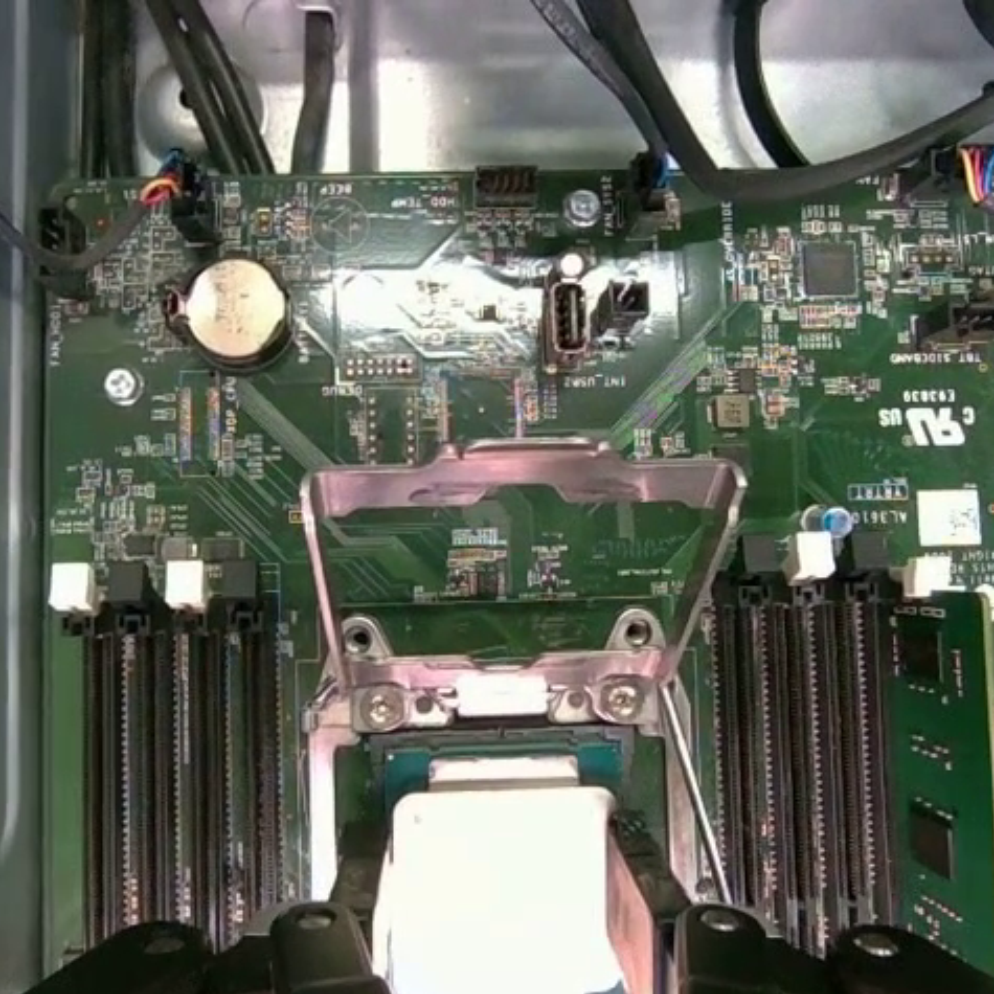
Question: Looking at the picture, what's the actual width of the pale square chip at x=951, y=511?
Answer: 1.3 centimetres

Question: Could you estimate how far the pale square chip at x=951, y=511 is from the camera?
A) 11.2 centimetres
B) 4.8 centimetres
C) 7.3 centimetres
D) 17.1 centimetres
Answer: D

